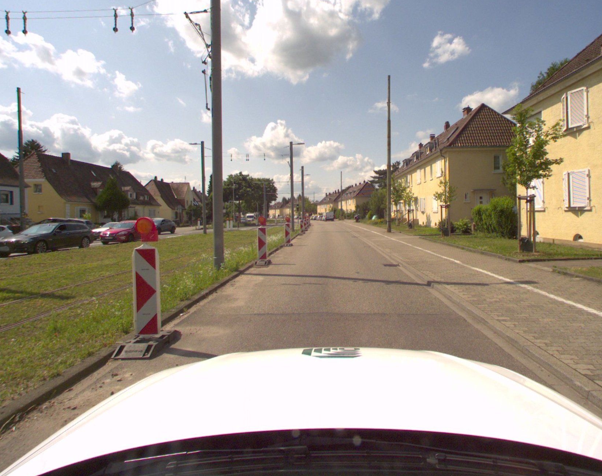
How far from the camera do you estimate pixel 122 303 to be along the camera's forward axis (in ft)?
20.7

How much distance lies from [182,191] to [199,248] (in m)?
65.7

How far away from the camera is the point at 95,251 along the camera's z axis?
1739cm

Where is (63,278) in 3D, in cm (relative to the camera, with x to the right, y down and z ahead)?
(-654, 106, 1049)

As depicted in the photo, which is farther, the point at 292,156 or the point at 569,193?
the point at 292,156

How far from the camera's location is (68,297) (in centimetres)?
785

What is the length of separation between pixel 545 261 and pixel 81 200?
49.6 metres

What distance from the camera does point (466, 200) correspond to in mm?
26321

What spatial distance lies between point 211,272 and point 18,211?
38.2m

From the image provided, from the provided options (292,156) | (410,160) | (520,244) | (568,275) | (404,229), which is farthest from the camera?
(410,160)

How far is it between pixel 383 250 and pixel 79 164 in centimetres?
5163

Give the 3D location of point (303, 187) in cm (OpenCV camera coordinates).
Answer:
(71, -872, 6056)

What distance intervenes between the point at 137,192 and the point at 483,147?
53056mm

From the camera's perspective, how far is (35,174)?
140 ft

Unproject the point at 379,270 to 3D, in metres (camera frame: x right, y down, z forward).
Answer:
(2.11, 0.83, 9.28)

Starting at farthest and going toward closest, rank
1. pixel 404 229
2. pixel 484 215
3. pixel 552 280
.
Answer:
1. pixel 404 229
2. pixel 484 215
3. pixel 552 280

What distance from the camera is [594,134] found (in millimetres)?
11374

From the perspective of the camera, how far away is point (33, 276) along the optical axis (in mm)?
11030

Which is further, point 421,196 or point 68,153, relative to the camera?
point 68,153

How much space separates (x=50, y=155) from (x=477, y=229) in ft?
166

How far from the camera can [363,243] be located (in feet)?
58.2

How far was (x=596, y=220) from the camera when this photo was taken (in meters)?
11.6
